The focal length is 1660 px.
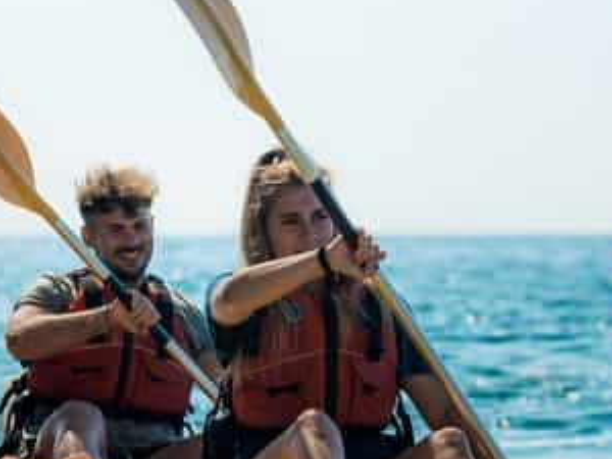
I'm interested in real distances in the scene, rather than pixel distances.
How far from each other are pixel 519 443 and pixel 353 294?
5.69 meters

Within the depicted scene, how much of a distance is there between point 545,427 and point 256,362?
6608mm

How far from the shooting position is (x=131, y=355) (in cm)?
654

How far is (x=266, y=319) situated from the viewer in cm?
496

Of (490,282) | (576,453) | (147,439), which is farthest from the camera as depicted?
(490,282)

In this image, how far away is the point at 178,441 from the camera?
652 cm

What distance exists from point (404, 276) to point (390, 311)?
39836 mm

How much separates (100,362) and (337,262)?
88.0 inches

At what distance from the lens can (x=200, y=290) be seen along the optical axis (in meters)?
32.6

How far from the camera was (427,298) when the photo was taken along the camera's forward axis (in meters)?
30.1

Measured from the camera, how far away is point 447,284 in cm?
3739

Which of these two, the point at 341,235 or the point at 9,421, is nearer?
the point at 341,235

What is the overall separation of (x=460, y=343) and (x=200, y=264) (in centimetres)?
4478

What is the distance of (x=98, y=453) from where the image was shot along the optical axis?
629 cm

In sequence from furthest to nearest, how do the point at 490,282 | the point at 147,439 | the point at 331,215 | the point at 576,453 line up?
the point at 490,282 > the point at 576,453 > the point at 147,439 > the point at 331,215

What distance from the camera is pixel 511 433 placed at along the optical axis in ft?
36.1

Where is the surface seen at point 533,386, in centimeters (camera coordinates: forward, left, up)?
(1383, -190, -131)

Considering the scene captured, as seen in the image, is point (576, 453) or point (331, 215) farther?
point (576, 453)

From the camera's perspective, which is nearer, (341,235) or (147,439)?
(341,235)

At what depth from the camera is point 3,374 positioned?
15.0 meters

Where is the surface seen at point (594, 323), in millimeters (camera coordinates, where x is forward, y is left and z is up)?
(22434, -3900, -1269)

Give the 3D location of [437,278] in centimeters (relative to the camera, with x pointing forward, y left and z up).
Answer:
(4190, -332, -124)

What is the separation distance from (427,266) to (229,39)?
1936 inches
